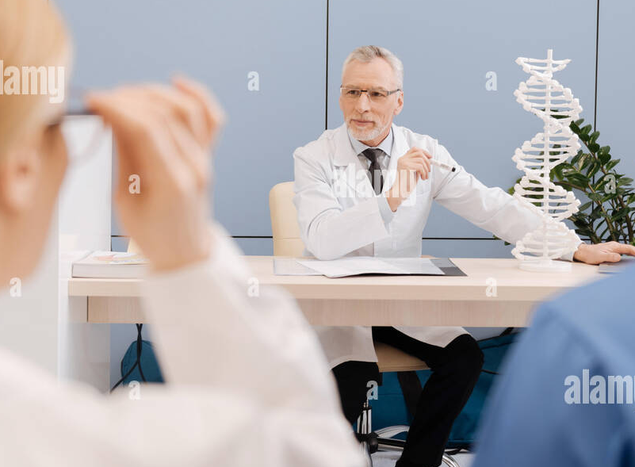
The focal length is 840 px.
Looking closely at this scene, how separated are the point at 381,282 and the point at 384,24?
6.28ft

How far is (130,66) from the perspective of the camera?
392 cm

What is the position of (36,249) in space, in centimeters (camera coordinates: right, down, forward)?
(-20, 1, 60)

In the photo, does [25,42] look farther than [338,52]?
No

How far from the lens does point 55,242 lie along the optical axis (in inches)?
83.2

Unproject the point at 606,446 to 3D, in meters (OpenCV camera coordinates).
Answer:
(0.20, 0.15, 0.56)

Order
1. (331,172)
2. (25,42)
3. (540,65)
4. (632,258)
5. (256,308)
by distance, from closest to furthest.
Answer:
(25,42)
(256,308)
(632,258)
(331,172)
(540,65)

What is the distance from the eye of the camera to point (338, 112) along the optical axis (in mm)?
3901

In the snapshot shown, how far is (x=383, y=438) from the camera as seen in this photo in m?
3.47

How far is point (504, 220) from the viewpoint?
3.13 m

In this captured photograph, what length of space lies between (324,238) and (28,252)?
2231 mm

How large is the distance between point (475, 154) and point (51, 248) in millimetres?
2287

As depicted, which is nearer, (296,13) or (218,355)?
(218,355)

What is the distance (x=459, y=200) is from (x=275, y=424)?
2785 millimetres

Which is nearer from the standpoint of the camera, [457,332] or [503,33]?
[457,332]

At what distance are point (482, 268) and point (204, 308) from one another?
209 cm

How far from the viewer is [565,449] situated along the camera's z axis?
58 cm

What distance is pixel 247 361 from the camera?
594 millimetres

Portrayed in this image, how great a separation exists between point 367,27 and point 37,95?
137 inches

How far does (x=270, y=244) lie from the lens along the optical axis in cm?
393

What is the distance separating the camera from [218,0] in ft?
12.7

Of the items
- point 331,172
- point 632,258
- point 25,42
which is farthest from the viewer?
point 331,172

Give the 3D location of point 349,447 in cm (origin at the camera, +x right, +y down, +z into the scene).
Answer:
(2, 15, 57)
